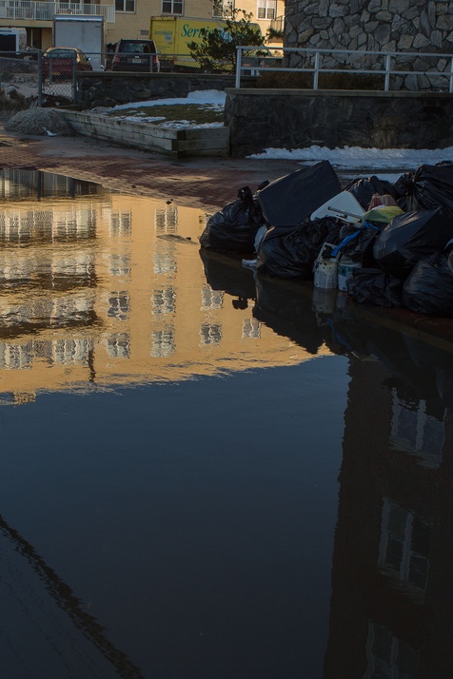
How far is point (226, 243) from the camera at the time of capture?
389 inches

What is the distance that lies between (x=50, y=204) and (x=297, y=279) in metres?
4.65

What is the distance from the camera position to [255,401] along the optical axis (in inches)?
229

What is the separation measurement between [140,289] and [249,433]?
10.7ft

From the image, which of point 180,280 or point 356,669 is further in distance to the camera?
point 180,280

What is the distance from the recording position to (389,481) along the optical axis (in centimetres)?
478

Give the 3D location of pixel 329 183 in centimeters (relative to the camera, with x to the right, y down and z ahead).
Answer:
(97, -148, 951)

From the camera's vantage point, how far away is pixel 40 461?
15.7ft

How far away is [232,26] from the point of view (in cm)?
2660

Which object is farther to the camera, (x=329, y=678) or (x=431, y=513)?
(x=431, y=513)

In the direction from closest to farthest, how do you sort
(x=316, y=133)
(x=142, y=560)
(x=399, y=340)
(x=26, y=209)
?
1. (x=142, y=560)
2. (x=399, y=340)
3. (x=26, y=209)
4. (x=316, y=133)

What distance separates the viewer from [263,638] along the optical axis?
3.45 metres

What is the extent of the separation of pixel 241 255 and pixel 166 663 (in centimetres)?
686

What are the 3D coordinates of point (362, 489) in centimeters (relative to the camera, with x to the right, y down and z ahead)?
(61, 67, 469)

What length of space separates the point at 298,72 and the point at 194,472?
48.2 feet

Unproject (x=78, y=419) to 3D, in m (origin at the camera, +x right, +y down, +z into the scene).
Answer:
(-0.78, 0.42, 5.37)

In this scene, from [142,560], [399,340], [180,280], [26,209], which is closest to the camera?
[142,560]

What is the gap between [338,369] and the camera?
21.3 ft

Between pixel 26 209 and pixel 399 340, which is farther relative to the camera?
pixel 26 209

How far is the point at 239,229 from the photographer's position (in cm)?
978

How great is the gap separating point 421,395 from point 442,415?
1.06ft

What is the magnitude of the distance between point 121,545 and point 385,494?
4.21 feet

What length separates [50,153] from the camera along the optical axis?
704 inches
